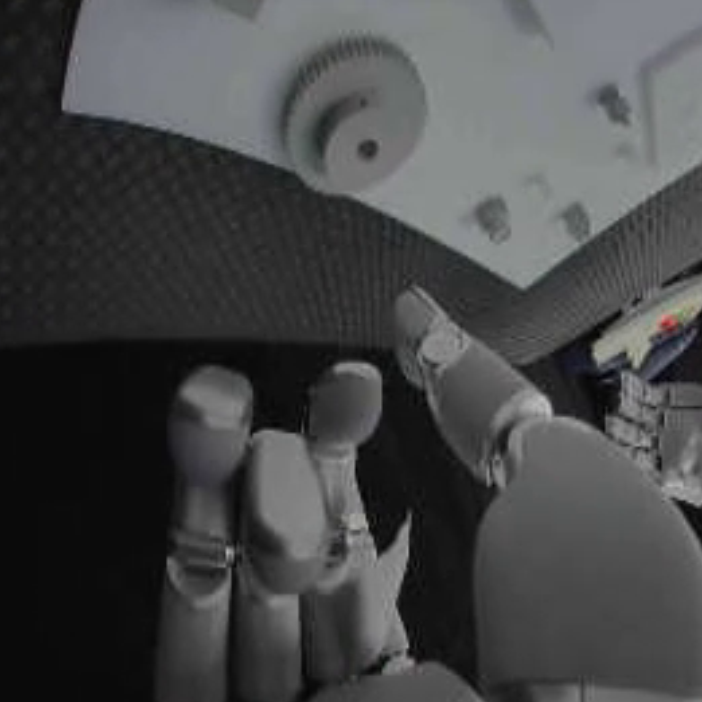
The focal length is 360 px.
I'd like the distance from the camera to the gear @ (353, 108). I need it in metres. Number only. 0.133
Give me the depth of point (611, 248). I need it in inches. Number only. 13.8
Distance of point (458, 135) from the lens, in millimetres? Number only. 179
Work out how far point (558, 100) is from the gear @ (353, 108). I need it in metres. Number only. 0.120
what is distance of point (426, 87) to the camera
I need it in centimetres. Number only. 15.2
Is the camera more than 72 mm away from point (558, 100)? yes
